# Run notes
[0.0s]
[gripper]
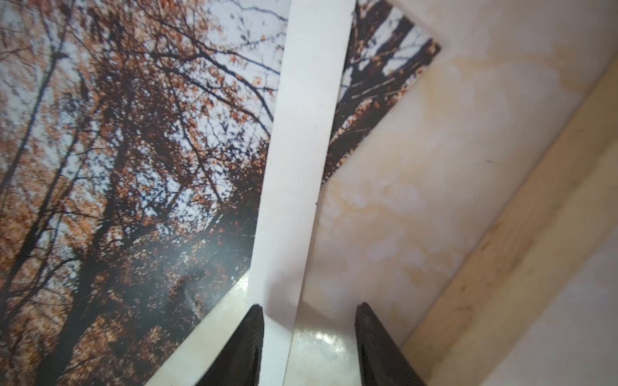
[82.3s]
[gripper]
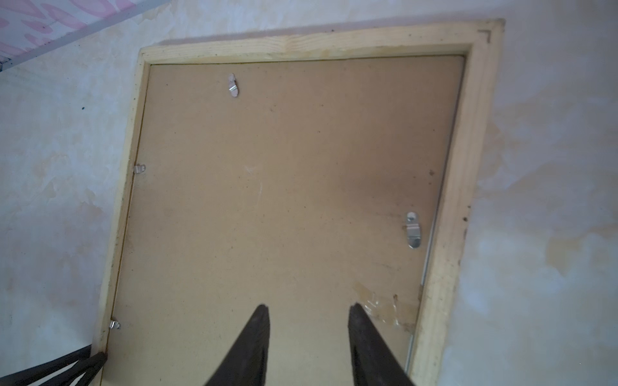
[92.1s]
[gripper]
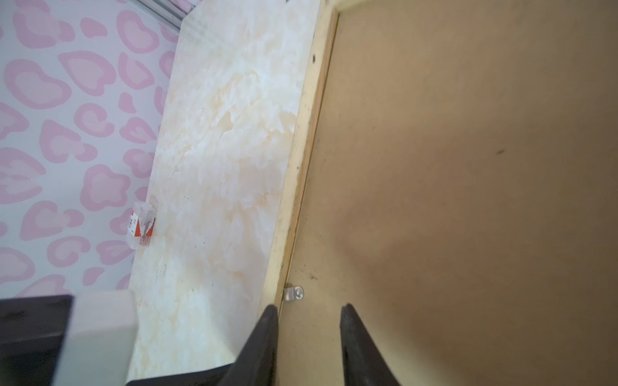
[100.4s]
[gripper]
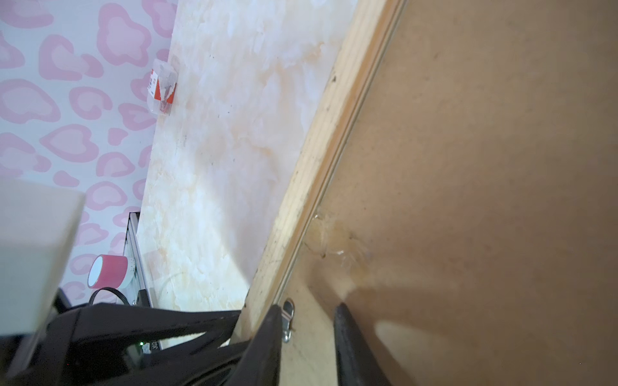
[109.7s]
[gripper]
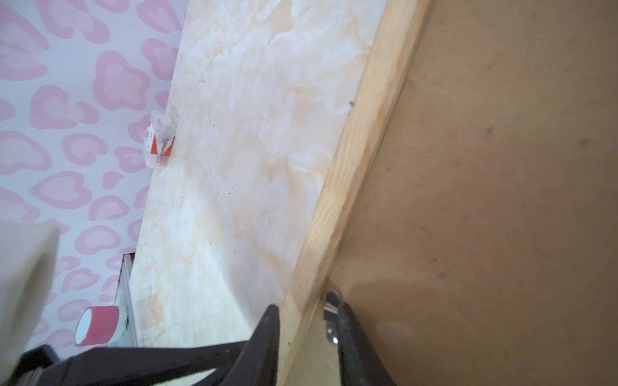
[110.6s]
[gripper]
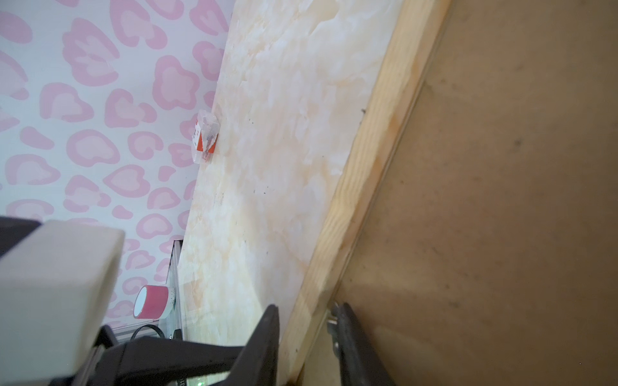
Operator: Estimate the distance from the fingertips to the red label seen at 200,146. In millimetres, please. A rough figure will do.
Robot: Roughly 310 mm.
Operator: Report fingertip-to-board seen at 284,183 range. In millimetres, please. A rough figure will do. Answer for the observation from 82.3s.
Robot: Approximately 115 mm.
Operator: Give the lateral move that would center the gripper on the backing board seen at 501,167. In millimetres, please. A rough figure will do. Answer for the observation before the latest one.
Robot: About 62 mm to the right.
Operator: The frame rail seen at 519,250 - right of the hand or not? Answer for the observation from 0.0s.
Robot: yes
